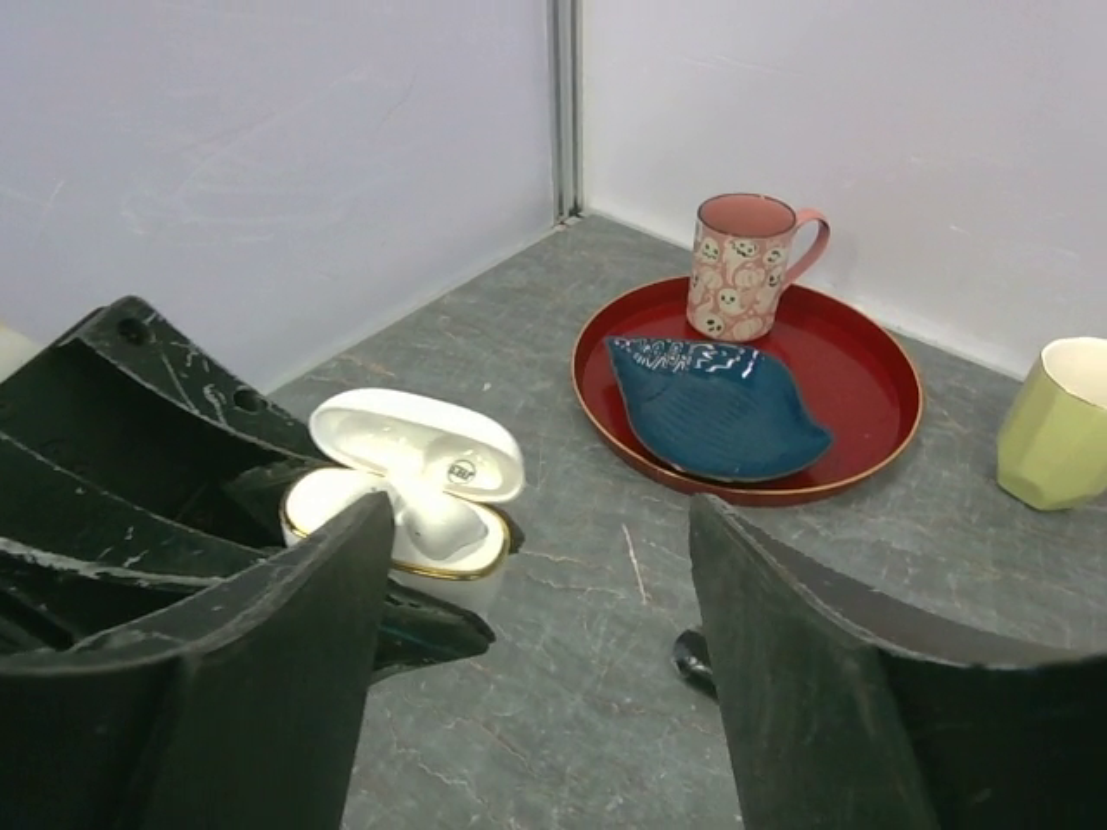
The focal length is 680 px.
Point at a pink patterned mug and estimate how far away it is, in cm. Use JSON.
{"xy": [744, 263], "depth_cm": 59.3}
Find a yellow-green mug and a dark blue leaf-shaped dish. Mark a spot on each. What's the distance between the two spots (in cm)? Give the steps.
Yellow-green mug: at (1059, 424), depth: about 44.9 cm
Dark blue leaf-shaped dish: at (718, 407), depth: about 57.0 cm
Offset in the image plane: about 20.0 cm
Depth offset = 57.0 - 44.9 = 12.1 cm
Total distance = sqrt(offset in the image plane^2 + depth offset^2) = sqrt(20.0^2 + 12.1^2) = 23.4 cm
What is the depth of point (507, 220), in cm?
87.7
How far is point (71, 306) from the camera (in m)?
0.550
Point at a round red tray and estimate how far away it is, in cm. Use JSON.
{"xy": [865, 370], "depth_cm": 62.8}
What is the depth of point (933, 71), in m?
0.569
